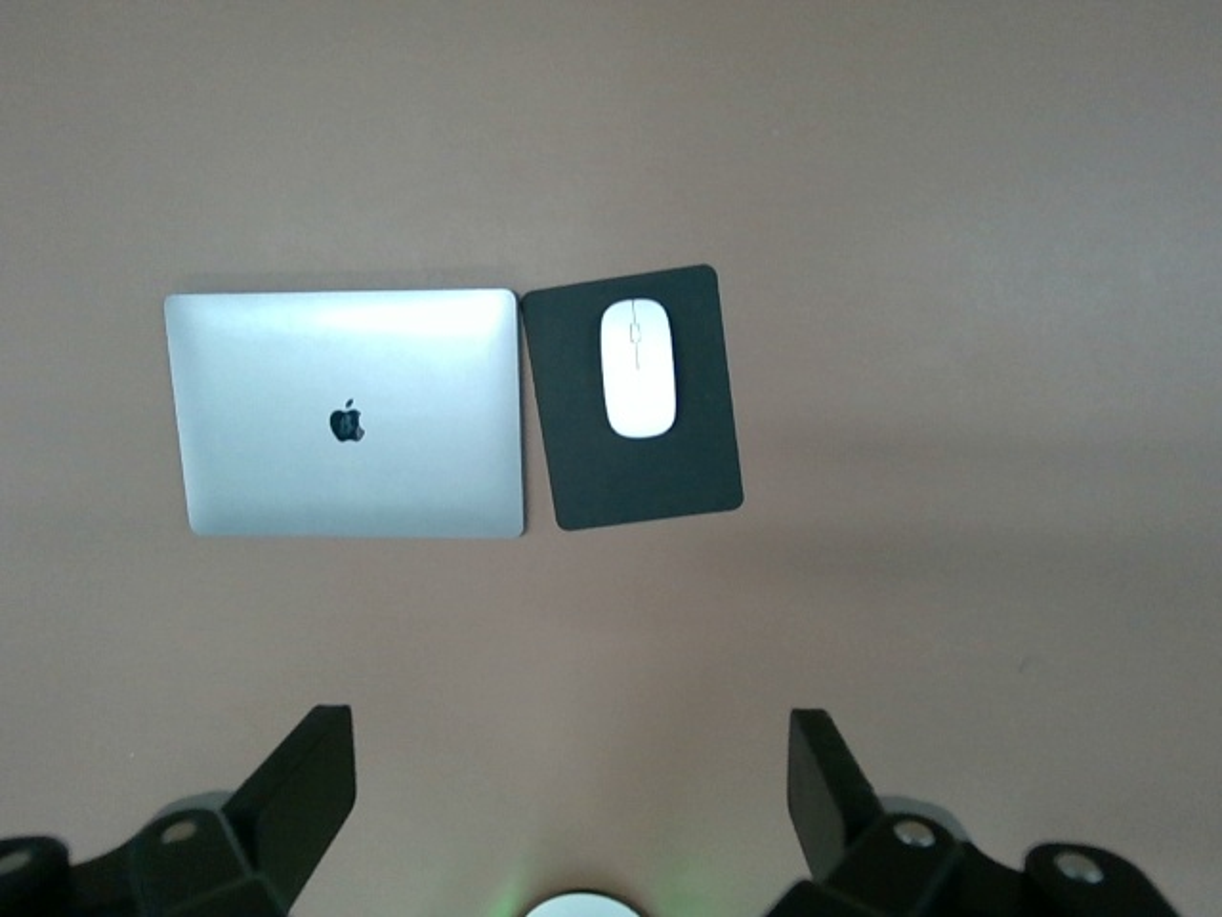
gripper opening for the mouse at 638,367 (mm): 59
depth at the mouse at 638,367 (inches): 23.8
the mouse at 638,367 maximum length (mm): 114
